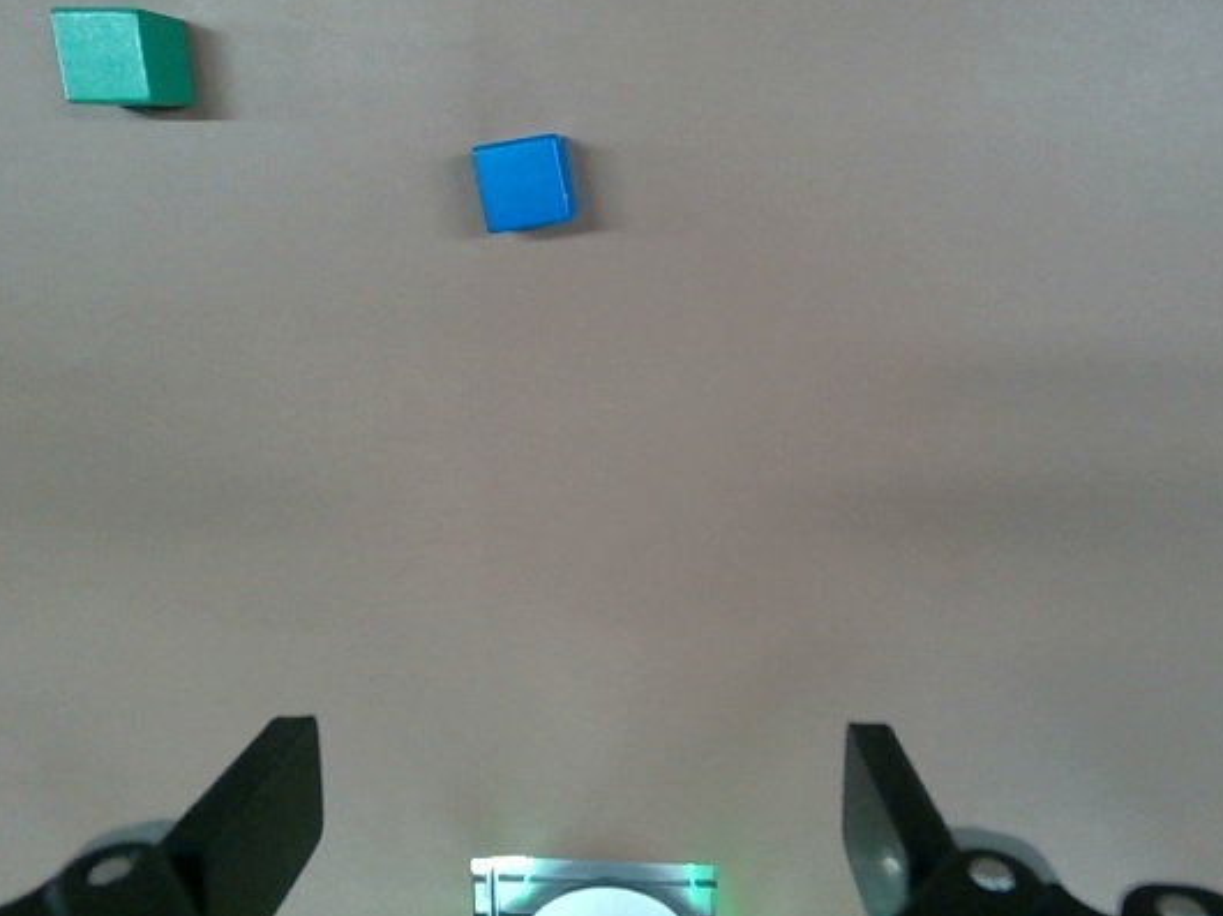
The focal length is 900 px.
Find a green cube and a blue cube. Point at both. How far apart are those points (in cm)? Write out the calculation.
Green cube: pixel (121, 56), depth ≈ 49.3 cm
Blue cube: pixel (524, 185), depth ≈ 51.8 cm
Gap across the image ≈ 23.2 cm
Depth gap = 51.8 - 49.3 = 2.5 cm
Distance = √(gap across the image² + depth gap²) = √(23.2² + 2.5²) = 23.3 cm
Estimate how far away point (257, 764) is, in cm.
13.1
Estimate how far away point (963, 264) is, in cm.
57.3
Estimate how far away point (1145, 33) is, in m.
0.533
